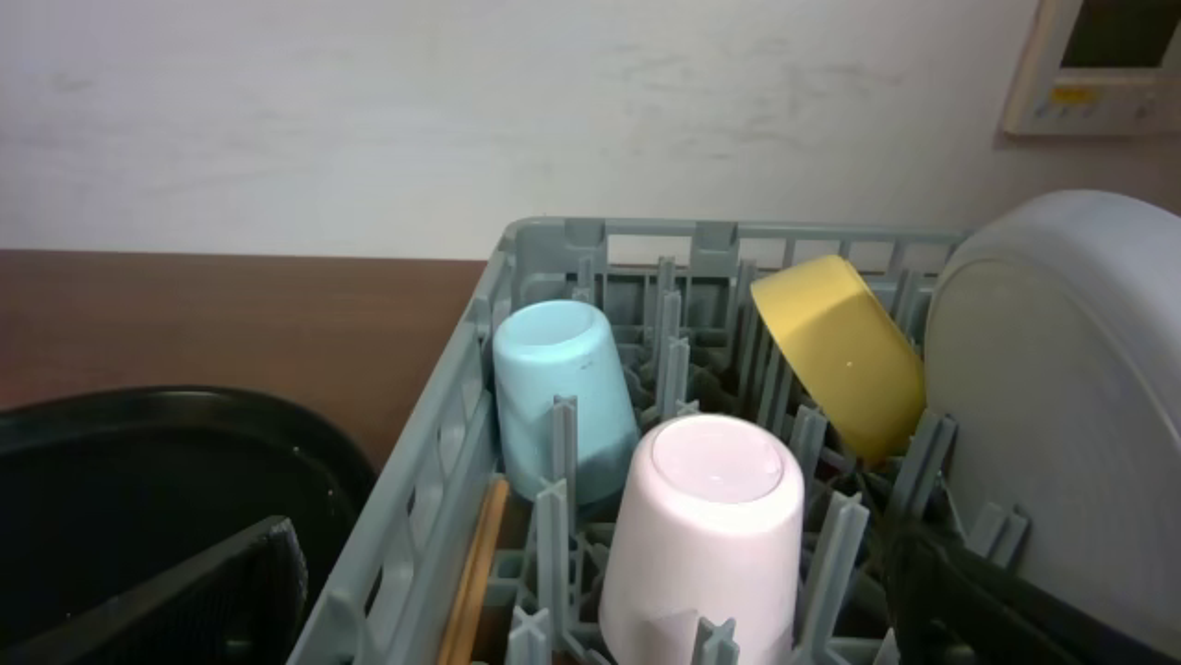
Prompt: Which side should I shove the yellow bowl located at (x=846, y=350) from, left or right, so it slides out of the frame across the closer side edge?
Response: left

Prompt: Laying a cloth over one half of the frame, right or left, which half leaves the yellow bowl located at (x=846, y=350) uncovered?
Response: left

